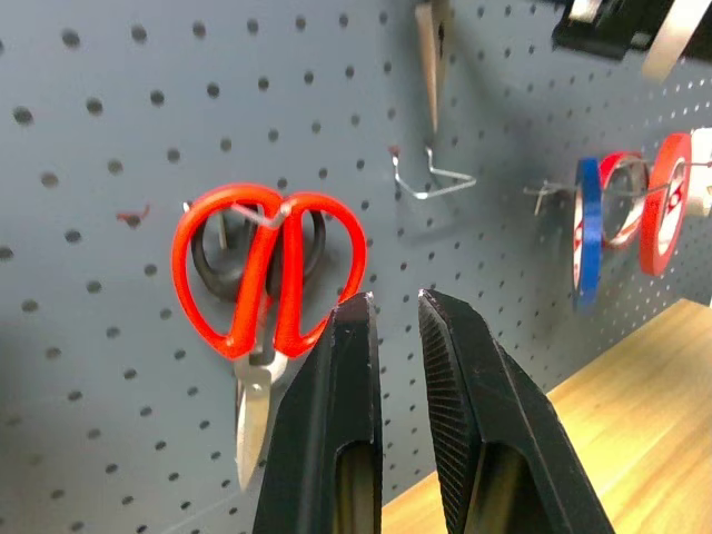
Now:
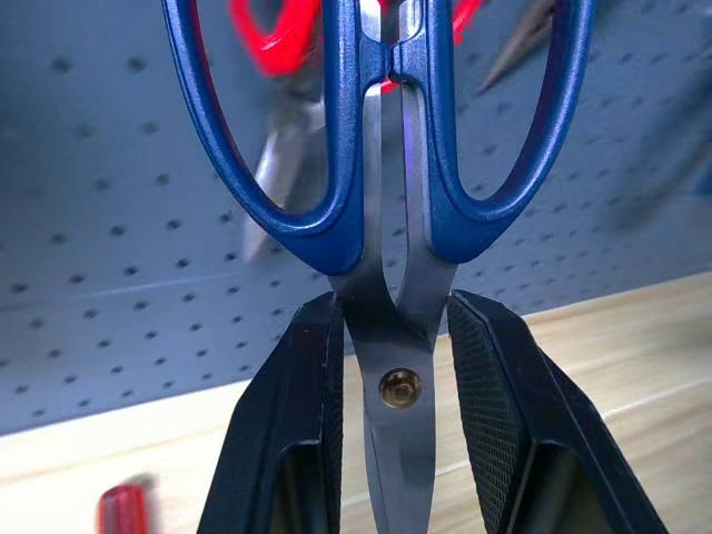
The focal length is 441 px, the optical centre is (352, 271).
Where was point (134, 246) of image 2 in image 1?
[141, 507]
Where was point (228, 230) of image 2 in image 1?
[220, 465]
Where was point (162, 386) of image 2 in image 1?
out of view
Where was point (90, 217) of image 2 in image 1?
[101, 497]
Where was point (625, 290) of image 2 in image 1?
[563, 382]
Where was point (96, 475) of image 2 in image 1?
out of view
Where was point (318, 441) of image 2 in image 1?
on the gripper
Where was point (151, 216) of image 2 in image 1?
[153, 477]
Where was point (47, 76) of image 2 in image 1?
[62, 407]
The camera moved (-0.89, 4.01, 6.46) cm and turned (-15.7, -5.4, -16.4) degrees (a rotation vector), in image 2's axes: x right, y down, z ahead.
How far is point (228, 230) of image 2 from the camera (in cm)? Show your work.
Match in image 1: (220, 465)
Lens distortion: small
Corrected for the turn = (220, 465) rotated by (15.7, 5.4, 16.4) degrees = (243, 297)
Shift in y = 297 - 230 = 67 px
Pixels from centre = 297 - 271 = 26 px
Depth = (focal length · move down - pixels from centre · move ahead) / shift = (441 · 4.01 - 26 · 6.46) / 67 = (1768.41 - 167.96) / 67 = 1600.45 / 67 = 23.9 cm
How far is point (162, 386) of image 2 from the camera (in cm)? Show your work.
Match in image 1: out of view, so can't triangulate
Estimated depth ≈ 29.4 cm
